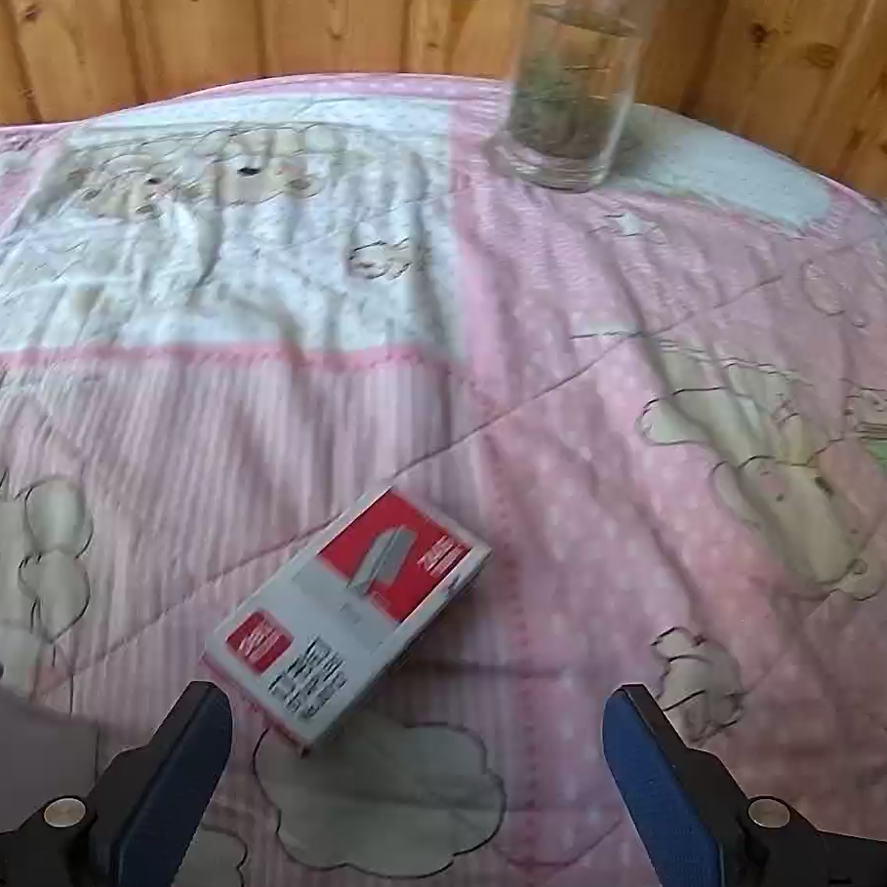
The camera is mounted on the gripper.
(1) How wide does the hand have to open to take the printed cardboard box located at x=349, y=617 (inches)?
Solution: 1.6 inches wide.
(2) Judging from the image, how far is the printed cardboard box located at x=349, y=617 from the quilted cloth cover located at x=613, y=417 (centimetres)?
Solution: I'd say 11.8 centimetres.
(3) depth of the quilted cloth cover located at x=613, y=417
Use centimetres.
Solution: 20.3 centimetres from the camera.
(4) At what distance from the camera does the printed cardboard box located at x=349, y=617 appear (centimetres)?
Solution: The depth is 15.4 centimetres.
